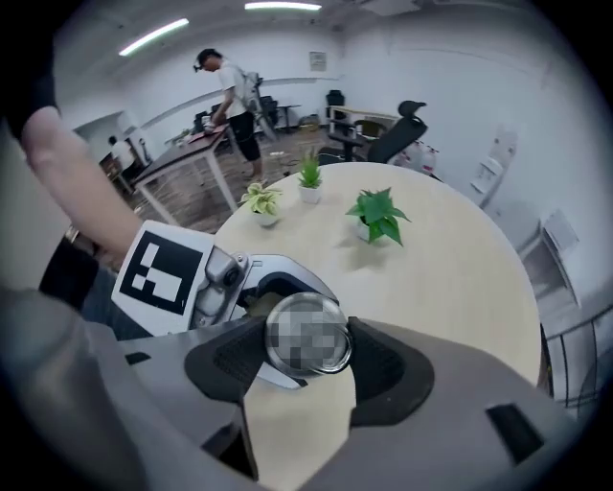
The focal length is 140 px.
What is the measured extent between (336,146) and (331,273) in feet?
9.74

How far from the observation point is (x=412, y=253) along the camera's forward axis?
0.855 feet

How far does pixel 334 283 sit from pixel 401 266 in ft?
0.45

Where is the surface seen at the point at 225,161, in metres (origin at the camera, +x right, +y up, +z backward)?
(-1.482, 1.526, -2.164)

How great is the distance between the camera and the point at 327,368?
0.246ft

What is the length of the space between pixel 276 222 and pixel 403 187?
40.6cm

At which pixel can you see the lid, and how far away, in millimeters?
(306, 334), 87 millimeters

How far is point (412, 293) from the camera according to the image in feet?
0.71

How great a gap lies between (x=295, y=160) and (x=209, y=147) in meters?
1.51

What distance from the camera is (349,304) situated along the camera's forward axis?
0.21 meters

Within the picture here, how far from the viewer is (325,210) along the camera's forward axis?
336 millimetres

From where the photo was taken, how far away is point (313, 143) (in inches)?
98.81

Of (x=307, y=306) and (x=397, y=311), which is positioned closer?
(x=307, y=306)

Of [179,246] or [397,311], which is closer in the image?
[179,246]

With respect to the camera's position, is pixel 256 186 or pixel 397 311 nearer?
pixel 397 311

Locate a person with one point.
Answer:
[232, 92]

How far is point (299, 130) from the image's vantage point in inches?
122.30

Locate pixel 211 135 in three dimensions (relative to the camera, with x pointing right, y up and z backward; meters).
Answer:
(-0.855, 0.978, -0.942)

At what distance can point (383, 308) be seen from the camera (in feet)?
0.68
